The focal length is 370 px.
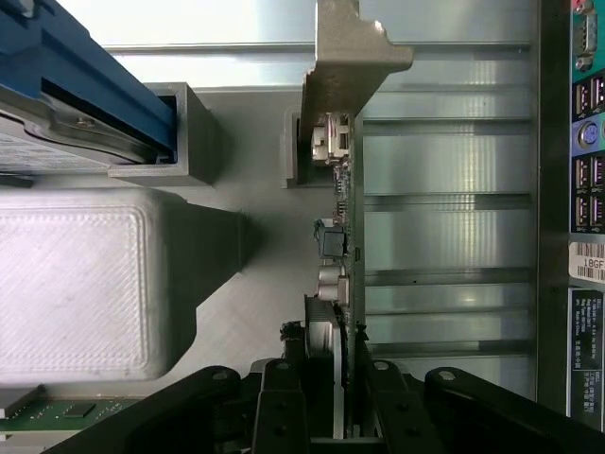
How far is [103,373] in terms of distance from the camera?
2.06 inches

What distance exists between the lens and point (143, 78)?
19.5 cm

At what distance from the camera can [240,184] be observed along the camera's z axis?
192 millimetres

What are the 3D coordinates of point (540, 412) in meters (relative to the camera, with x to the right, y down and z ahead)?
(0.055, 0.042, 0.084)

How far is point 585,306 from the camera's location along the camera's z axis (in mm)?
182

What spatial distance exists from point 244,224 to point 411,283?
94 mm

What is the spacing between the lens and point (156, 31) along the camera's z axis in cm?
19.4

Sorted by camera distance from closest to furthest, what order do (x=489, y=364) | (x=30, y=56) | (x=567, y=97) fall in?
(x=30, y=56)
(x=567, y=97)
(x=489, y=364)

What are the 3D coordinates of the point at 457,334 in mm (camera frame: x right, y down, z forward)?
(84, 55, 200)

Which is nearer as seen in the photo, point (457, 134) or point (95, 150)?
point (95, 150)

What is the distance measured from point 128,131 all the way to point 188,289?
0.08 meters

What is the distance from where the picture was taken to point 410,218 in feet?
0.65

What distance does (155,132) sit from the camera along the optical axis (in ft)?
0.45

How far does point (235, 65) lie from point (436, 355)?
0.19 m

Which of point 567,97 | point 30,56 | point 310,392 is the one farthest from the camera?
point 567,97

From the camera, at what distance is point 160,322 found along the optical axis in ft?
0.17

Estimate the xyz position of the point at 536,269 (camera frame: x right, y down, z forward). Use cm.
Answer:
(11.8, 1.9, 18.5)

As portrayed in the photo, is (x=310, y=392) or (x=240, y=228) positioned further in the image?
(x=240, y=228)

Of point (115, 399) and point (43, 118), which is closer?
point (43, 118)

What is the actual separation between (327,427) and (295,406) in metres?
0.04

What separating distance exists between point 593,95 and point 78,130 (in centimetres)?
20.6

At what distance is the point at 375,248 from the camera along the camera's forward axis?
0.20 m

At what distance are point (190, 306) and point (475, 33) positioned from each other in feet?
0.67
